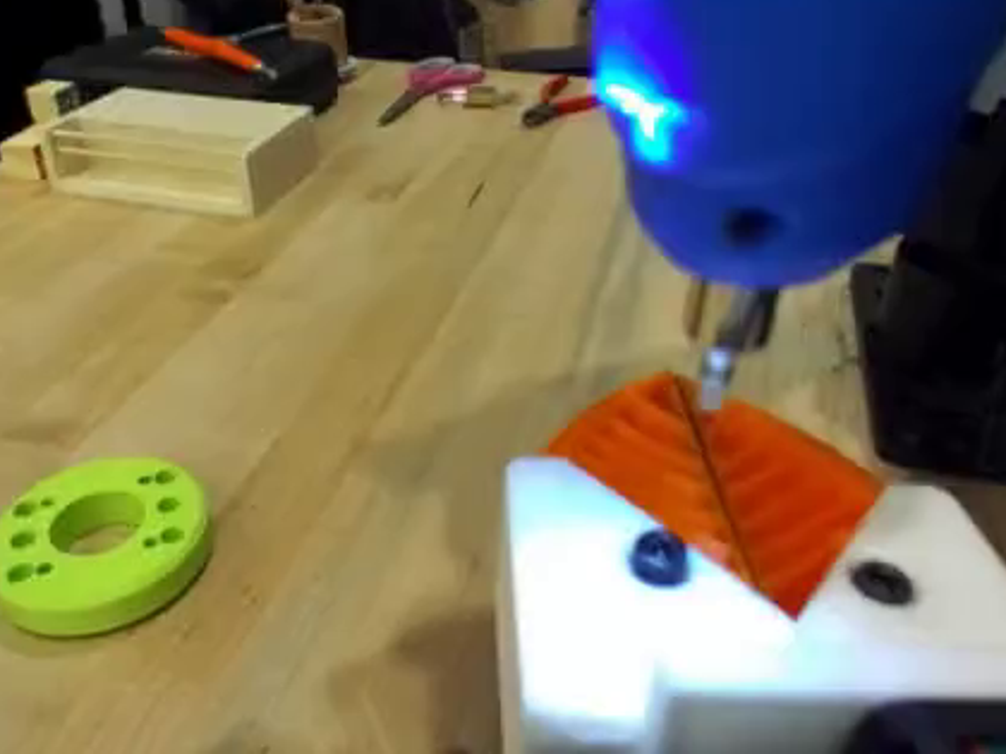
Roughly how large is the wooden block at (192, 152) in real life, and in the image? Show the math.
Physical span ≈ 21.1 cm
Endpoints: (45, 137), (314, 166)
Span in the image = √((314 − 45)² + (166 − 137)²) = 271 px
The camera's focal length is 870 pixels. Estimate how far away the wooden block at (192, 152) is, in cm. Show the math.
Depth = focal length × physical span / span in the image = 870 × 21.1 / 271 = 67.7 cm
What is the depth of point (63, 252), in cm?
61.1
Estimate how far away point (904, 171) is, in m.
0.091
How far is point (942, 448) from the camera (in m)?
0.423
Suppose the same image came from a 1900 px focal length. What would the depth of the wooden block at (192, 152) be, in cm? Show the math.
Depth = focal length × physical span / span in the image = 1900 × 21.1 / 271 = 147.9 cm
